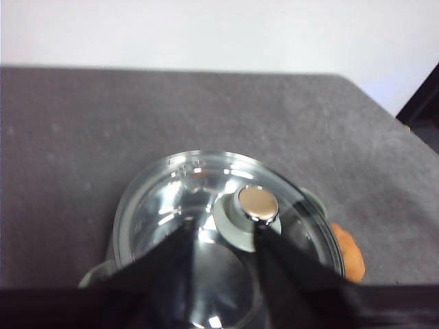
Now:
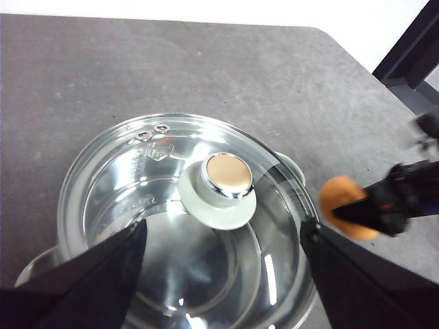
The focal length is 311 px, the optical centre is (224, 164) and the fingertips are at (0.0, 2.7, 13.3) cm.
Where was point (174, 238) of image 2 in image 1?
[205, 263]
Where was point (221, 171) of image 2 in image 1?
[251, 201]
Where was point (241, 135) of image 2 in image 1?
[268, 171]
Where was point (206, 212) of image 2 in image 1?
[237, 236]
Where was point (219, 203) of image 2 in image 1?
[248, 228]
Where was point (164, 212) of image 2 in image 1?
[196, 240]
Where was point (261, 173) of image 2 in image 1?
[286, 206]
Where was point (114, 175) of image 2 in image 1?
[156, 204]
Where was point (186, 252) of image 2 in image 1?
[216, 277]
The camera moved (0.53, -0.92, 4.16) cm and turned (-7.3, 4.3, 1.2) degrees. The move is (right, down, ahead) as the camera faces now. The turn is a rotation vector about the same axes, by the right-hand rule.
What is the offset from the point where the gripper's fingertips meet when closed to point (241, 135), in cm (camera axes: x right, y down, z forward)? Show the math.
Match in image 1: (268, 171)
Lens distortion: small
Corrected for the turn = (268, 171) rotated by (7.3, -4.3, -1.2) degrees = (244, 131)
Disparity in y = 131 - 135 = -4 px, too small to triangulate
Estimated depth ≈ 36.5 cm
Right of the camera = (x - centre x) · depth / focal length = (241 - 224) · 36.5 / 311 = 2.0 cm
Down from the camera = (y - centre y) · depth / focal length = (135 - 164) · 36.5 / 311 = -3.4 cm
Offset = (right, down, depth) - fingertips = (2.0, -3.4, 36.5) - (0.0, 2.7, 13.3) = (2.0, -6.1, 23.2) cm
Between the fingers? no
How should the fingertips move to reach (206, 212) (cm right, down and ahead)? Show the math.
Match in image 1: (237, 236)
Lens distortion: small
Corrected for the turn = (237, 236) rotated by (7.3, -4.3, -1.2) degrees = (215, 195)
Disparity in y = 195 - 212 = -17 px
Pixels from centre = 195 - 164 = 31 px
Depth = (focal length · move down - pixels from centre · move ahead) / disparity = (311 · (-0.92) - 31 · 4.16) / (-17) = (-286.12 - 128.96) / (-17) = -415.08 / (-17) = 24.4 cm
Right of the camera = (x - centre x) · depth / focal length = (206 - 224) · 24.4 / 311 = -1.4 cm
Down from the camera = (y - centre y) · depth / focal length = (212 - 164) · 24.4 / 311 = 3.8 cm
Offset = (right, down, depth) - fingertips = (-1.4, 3.8, 24.4) - (0.0, 2.7, 13.3) = (-1.4, 1.1, 11.1) cm
Between the fingers? no
